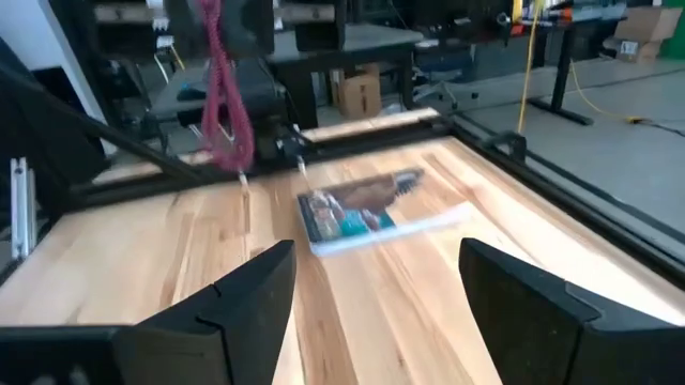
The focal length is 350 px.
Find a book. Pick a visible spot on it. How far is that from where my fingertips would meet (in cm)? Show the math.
Where the fingertips would meet: at (383, 251), depth: about 10.9 cm
Book: at (369, 210), depth: about 48.5 cm
Ahead = object depth - fingertip depth = 48.5 - 10.9 = 37.6 cm
Right of the fingertips: about 1.8 cm
Down from the fingertips: about 0.6 cm
Distance = sqrt(ahead^2 + right^2 + down^2) = sqrt(37.6^2 + 1.8^2 + 0.6^2) = 37.6 cm
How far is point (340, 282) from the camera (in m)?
0.38
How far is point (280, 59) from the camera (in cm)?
90.8
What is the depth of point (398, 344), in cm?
31.2
